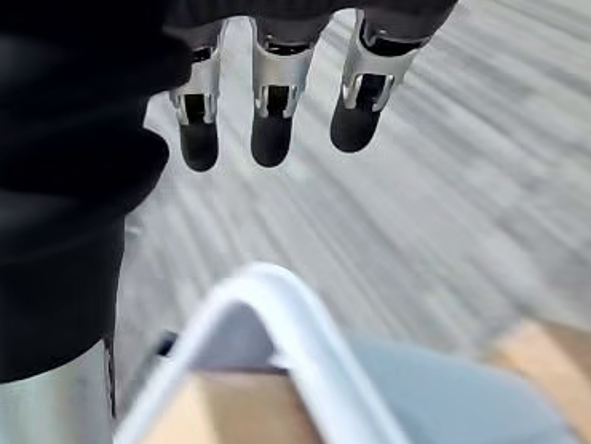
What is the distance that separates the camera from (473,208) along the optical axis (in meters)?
0.69

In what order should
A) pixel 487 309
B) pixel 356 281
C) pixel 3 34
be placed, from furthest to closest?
pixel 356 281
pixel 487 309
pixel 3 34

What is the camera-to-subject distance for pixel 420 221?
73.8 cm

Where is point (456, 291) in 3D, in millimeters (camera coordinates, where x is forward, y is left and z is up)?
(682, -204, -92)

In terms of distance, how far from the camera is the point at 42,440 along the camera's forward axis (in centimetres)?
6.5

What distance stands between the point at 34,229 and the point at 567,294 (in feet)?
2.13

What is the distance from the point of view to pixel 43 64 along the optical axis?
44mm

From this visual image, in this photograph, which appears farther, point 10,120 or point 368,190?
point 368,190

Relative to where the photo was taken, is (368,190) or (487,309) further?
(368,190)

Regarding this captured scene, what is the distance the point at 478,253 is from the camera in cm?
67.6

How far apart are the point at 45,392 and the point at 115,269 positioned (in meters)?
0.02

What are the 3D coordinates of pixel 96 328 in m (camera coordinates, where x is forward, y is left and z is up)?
(0.066, 0.029, -0.015)

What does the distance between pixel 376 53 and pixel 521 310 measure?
1.830ft

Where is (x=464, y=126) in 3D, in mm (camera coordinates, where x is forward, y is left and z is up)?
(725, -218, 124)

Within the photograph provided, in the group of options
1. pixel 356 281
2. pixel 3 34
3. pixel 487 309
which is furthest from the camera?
pixel 356 281

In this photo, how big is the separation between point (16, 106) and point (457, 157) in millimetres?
723

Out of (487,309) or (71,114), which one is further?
(487,309)

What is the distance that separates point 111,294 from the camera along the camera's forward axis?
2.67 inches

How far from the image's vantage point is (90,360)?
66 mm

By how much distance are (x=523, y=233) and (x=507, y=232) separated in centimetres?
1.7

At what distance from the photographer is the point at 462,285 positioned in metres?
0.68

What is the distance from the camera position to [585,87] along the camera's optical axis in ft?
2.11
